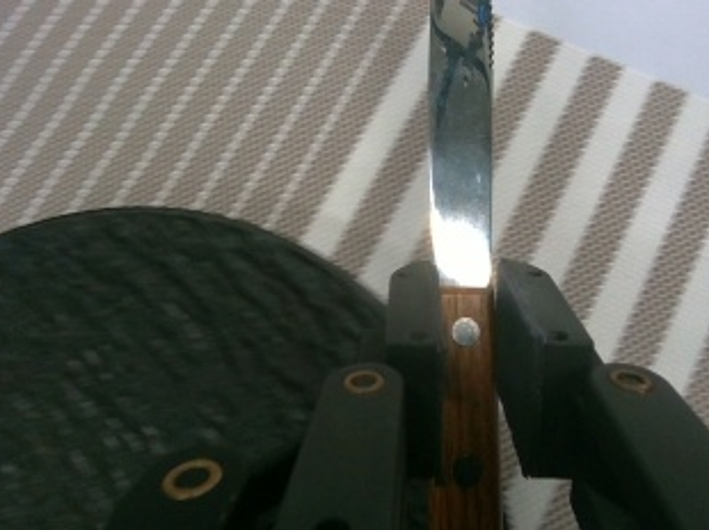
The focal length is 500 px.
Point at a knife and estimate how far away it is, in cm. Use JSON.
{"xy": [465, 496], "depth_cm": 8.7}
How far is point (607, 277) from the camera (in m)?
0.151
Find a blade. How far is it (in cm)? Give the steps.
Pixel: (458, 62)
Edges: (431, 143), (490, 143)
Size in pixels = 490 − 431 = 59 px
Physical size ≈ 1.2 cm
Distance from the camera = focal length × physical size ÷ size in pixels = 500 × 1.2 ÷ 59 = 10.2 cm
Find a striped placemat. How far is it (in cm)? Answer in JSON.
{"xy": [234, 108], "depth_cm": 17.0}
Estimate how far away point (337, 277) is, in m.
0.131
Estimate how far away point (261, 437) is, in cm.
13.6
